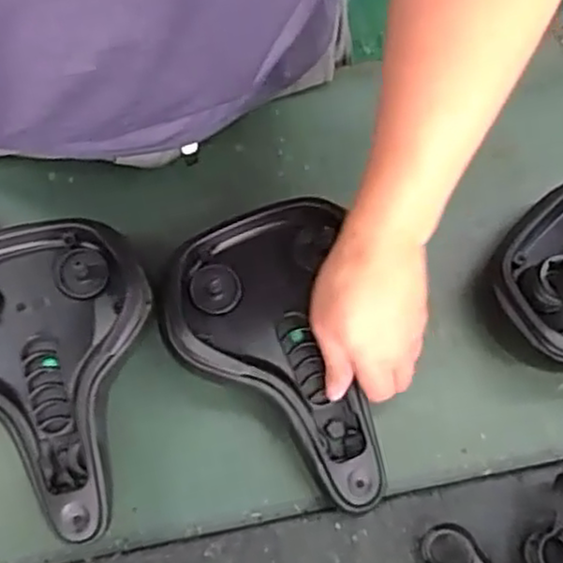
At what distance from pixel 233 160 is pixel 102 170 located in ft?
0.40

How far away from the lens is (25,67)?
1.160 feet

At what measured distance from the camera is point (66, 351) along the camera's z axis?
0.55m

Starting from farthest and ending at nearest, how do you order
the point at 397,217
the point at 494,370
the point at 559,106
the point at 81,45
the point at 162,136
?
the point at 559,106, the point at 494,370, the point at 162,136, the point at 397,217, the point at 81,45

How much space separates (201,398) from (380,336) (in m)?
0.19

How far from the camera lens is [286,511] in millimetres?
572

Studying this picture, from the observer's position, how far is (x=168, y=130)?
1.777ft

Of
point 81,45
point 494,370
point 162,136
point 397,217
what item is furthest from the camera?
point 494,370

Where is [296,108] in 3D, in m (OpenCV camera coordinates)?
(0.014, -0.162, 0.688)

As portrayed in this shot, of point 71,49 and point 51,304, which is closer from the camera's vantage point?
point 71,49

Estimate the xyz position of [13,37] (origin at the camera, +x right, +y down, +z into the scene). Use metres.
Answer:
(-0.121, -0.109, 0.329)

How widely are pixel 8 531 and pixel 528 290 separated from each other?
468 mm

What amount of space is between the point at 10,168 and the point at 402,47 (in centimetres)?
38.8

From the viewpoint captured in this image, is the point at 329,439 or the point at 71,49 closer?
the point at 71,49

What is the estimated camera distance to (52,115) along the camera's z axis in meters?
0.41

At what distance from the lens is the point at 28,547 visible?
556 millimetres

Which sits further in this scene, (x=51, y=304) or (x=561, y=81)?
(x=561, y=81)

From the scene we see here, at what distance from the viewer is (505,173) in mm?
701

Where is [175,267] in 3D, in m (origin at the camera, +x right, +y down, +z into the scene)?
(-0.084, -0.011, 0.570)

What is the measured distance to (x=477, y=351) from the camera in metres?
0.64

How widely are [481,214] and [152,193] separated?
30.8 cm

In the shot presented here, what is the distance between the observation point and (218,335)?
1.871ft

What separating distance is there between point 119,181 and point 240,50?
287mm
